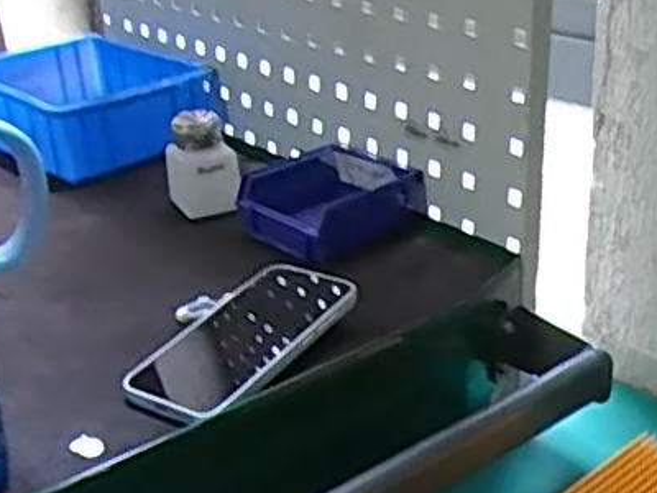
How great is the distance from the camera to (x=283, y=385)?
1.911 ft

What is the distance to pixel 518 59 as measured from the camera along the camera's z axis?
25.59 inches

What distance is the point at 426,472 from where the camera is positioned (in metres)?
0.582

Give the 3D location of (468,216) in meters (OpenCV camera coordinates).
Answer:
(0.107, -0.022, 0.741)

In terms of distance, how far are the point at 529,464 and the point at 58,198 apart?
0.474 meters

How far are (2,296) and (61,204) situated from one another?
0.208 meters

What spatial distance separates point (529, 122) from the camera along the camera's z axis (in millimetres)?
663

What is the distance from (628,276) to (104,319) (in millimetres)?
389

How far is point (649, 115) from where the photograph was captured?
68.0 cm

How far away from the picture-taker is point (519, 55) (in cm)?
64.8

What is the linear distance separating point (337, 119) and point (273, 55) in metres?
0.088

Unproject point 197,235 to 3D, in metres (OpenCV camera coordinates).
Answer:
(-0.104, -0.007, 0.805)

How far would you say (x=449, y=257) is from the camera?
0.722 m

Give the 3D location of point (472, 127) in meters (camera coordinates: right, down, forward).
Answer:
(0.104, -0.085, 0.709)

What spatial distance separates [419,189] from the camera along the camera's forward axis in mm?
766

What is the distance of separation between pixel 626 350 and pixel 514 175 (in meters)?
0.184

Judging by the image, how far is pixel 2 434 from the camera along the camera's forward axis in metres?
0.525
